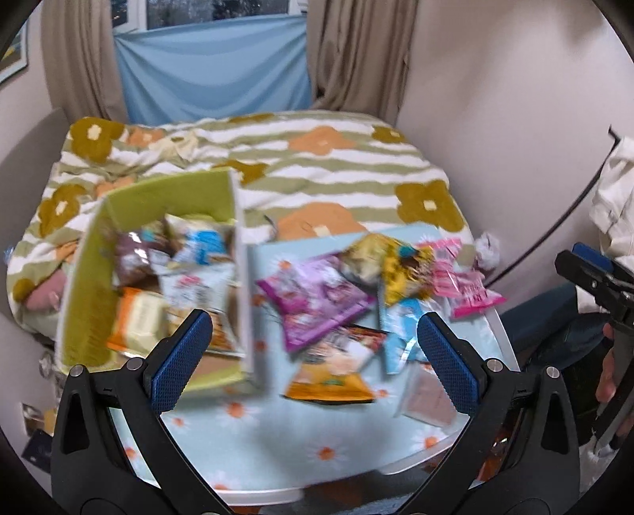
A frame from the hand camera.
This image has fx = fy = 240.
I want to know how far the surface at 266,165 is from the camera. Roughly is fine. 82 centimeters
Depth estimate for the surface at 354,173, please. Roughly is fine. 84 centimeters
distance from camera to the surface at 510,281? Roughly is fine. 78 centimeters
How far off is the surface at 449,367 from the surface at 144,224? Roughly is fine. 44 centimeters
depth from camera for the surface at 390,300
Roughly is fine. 28 centimeters
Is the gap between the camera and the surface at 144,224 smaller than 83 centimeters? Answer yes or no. Yes
